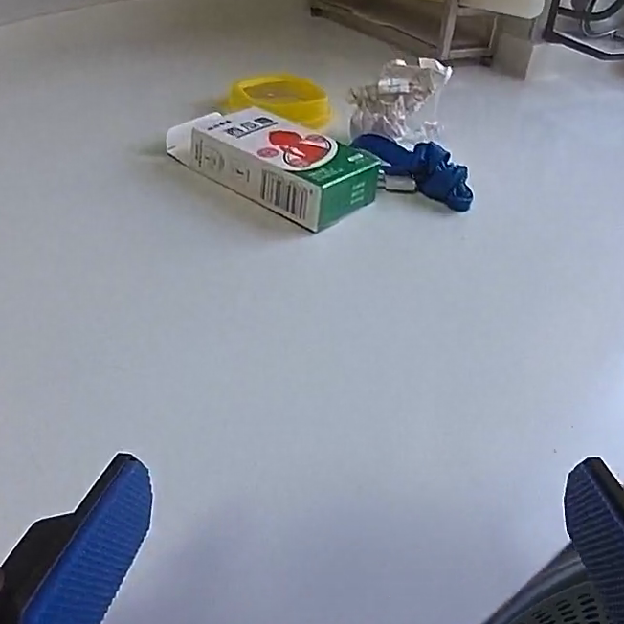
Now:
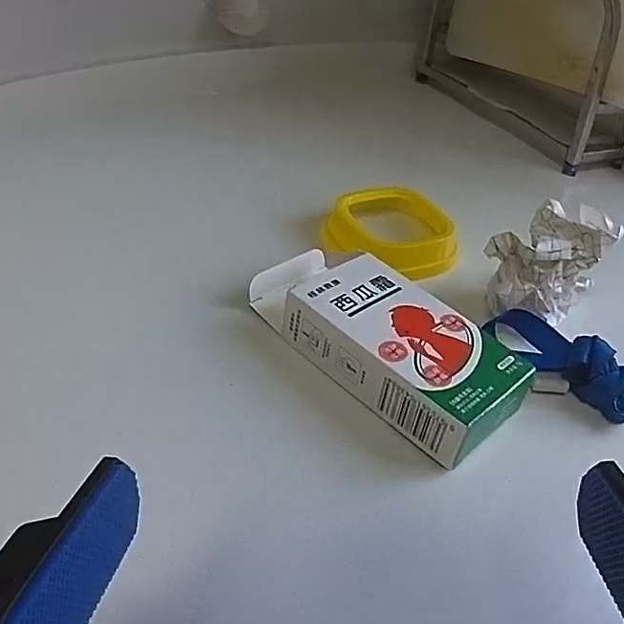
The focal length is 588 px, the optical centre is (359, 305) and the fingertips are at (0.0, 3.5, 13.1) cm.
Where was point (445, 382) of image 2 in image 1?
[306, 166]
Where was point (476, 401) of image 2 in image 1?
[329, 176]
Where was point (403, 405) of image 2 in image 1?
[277, 188]
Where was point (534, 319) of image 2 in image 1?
[384, 140]
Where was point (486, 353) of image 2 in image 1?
[340, 153]
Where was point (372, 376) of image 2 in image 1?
[254, 172]
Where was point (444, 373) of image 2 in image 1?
[305, 162]
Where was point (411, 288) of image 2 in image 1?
[285, 122]
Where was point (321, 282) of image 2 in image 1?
[216, 122]
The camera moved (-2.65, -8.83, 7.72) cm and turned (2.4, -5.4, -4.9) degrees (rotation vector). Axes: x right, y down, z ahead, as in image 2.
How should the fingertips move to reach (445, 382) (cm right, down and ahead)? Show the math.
In image 1: (306, 166)
Lens distortion: small
Corrected for the turn = (306, 166) rotated by (-2.4, 5.4, 4.9) degrees = (373, 191)
Disparity in y = 191 − 382 = -191 px
Pixels from centre = 191 − 305 = -114 px
Depth = (focal length × move down − pixels from centre × move ahead) / disparity = (588 × (-8.83) − (-114) × 7.72) / (-191) = (-5192.04 − (-880.08)) / (-191) = -4311.96 / (-191) = 22.6 cm
Right of the camera = (x − centre x) × depth / focal length = (445 − 359) × 22.6 / 588 = 3.3 cm
Down from the camera = (y − centre y) × depth / focal length = (382 − 305) × 22.6 / 588 = 3.0 cm
From the fingertips = (right, down, depth) − fingertips = (3.3, 3.0, 22.6) − (0.0, 3.5, 13.1) = (3.3, -0.5, 9.5) cm
Between the fingers? no
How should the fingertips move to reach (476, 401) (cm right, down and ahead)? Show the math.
In image 1: (329, 176)
Lens distortion: small
Corrected for the turn = (329, 176) rotated by (-2.4, 5.4, 4.9) degrees = (394, 202)
Disparity in y = 202 − 401 = -199 px
Pixels from centre = 202 − 305 = -103 px
Depth = (focal length × move down − pixels from centre × move ahead) / disparity = (588 × (-8.83) − (-103) × 7.72) / (-199) = (-5192.04 − (-795.16)) / (-199) = -4396.88 / (-199) = 22.1 cm
Right of the camera = (x − centre x) × depth / focal length = (476 − 359) × 22.1 / 588 = 4.4 cm
Down from the camera = (y − centre y) × depth / focal length = (401 − 305) × 22.1 / 588 = 3.6 cm
From the fingertips = (right, down, depth) − fingertips = (4.4, 3.6, 22.1) − (0.0, 3.5, 13.1) = (4.4, 0.1, 9.0) cm
Between the fingers? no
